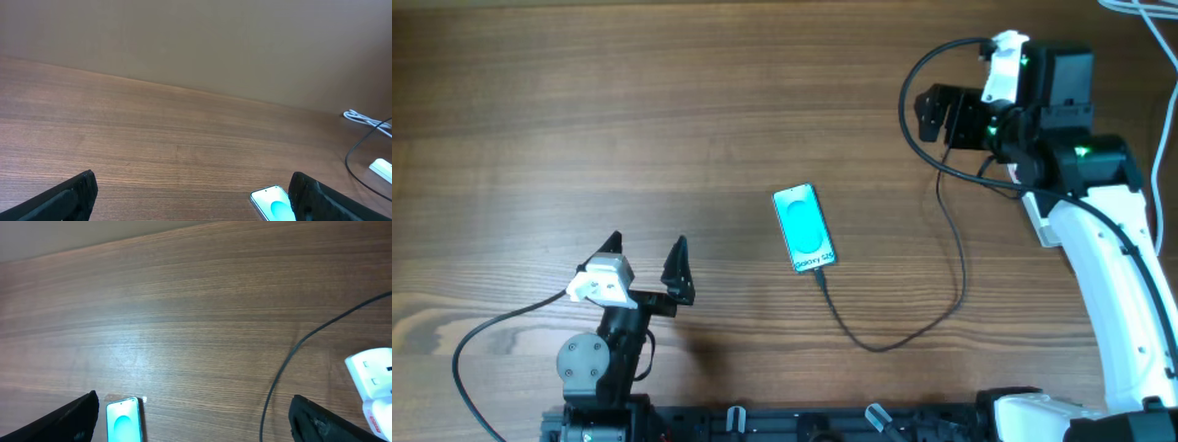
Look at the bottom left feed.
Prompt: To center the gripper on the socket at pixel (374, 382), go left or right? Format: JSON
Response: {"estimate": "right"}

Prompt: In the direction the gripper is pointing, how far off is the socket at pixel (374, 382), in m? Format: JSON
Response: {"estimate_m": 0.128}

